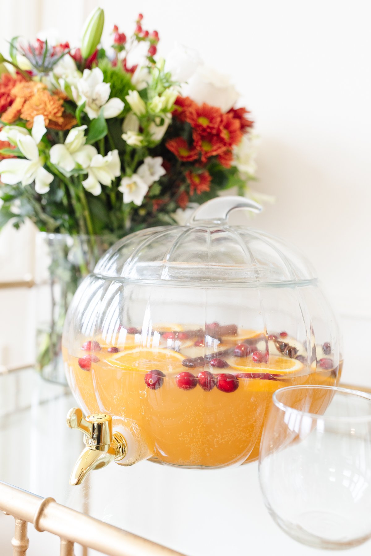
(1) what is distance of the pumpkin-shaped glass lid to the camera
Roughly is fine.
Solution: The depth is 75 cm.
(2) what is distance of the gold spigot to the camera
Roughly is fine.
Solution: The depth is 65 cm.
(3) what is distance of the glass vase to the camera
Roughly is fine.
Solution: The depth is 103 cm.
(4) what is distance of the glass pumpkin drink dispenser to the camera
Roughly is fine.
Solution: The depth is 69 cm.
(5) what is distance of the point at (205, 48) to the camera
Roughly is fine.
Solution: The depth is 114 cm.
